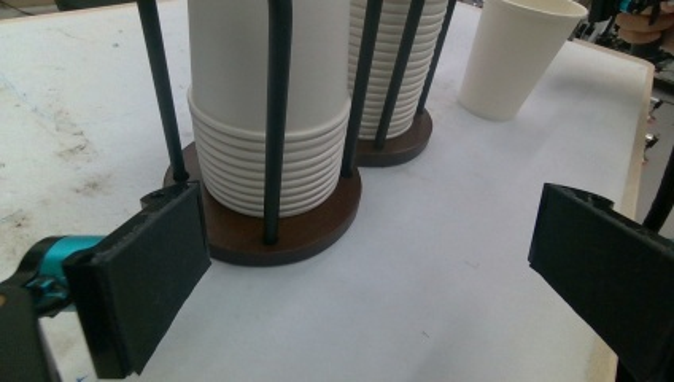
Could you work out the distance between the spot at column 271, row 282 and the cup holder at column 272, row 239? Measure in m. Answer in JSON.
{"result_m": 0.020}
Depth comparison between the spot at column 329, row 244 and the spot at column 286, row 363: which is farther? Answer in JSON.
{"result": "spot at column 329, row 244"}
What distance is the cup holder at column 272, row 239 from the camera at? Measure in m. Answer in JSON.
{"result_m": 0.157}
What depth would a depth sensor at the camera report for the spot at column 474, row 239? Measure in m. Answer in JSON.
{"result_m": 0.194}
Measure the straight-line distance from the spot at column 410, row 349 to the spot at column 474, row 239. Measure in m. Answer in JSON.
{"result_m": 0.079}
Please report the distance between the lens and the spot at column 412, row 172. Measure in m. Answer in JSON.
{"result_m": 0.232}
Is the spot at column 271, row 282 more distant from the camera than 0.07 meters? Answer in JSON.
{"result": true}
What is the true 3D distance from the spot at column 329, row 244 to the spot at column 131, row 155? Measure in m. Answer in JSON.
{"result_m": 0.135}
